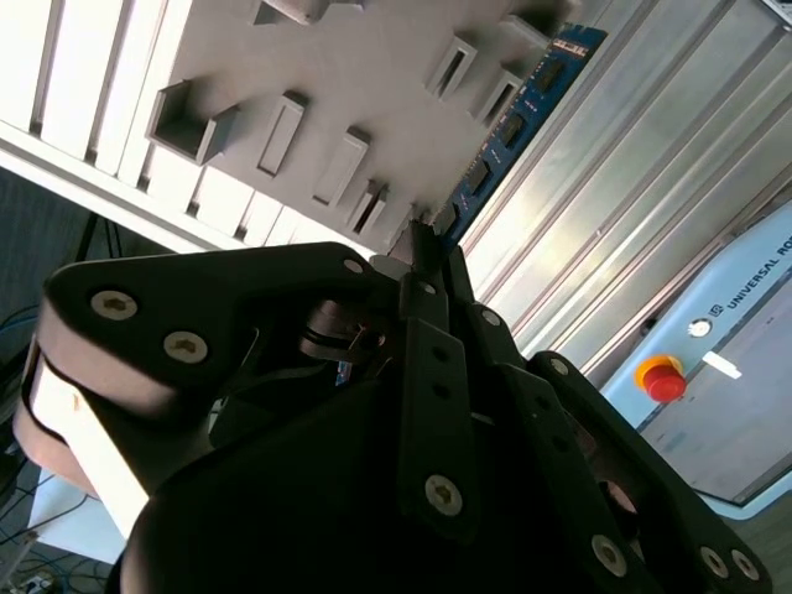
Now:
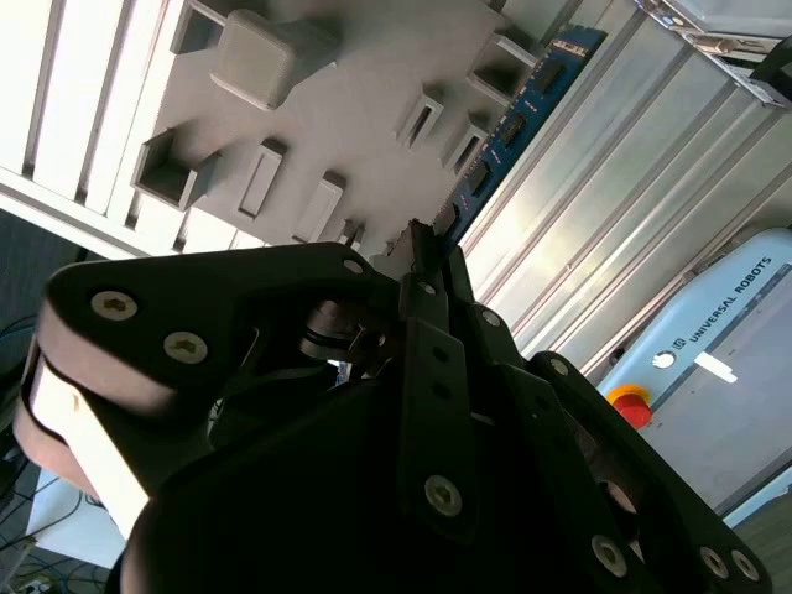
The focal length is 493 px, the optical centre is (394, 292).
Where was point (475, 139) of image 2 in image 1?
[509, 87]
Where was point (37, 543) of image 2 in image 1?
[39, 538]
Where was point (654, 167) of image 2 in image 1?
[693, 122]
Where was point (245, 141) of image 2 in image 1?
[265, 93]
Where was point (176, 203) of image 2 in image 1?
[193, 156]
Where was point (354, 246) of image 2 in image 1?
[375, 211]
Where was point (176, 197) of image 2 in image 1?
[193, 150]
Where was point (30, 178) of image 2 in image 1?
[38, 137]
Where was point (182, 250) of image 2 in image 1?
[196, 215]
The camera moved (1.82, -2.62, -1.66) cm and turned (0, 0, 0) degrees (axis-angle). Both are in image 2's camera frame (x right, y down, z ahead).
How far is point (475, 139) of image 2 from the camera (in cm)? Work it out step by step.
Same point in image 1: (509, 87)
Lens distortion: small
With the camera's turn undone = (509, 87) rotated by (0, 0, 0) degrees = (509, 87)
Parallax in y = 87 - 139 = -52 px
Pixels from centre = 87 - 292 = -205 px
Depth = (focal length * move down - pixels from centre * move ahead) / parallax = (493 * (-2.62) - (-205) * (-1.66)) / (-52) = (-1291.66 - 340.3) / (-52) = -1631.96 / (-52) = 31.4 cm
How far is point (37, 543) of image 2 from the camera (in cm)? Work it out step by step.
Same point in image 1: (39, 538)
Lens distortion: small
With the camera's turn undone = (39, 538) rotated by (0, 0, 0) degrees = (39, 538)
Parallax in y = 538 - 543 = -5 px, too small to triangulate
Estimated depth: about 170.4 cm
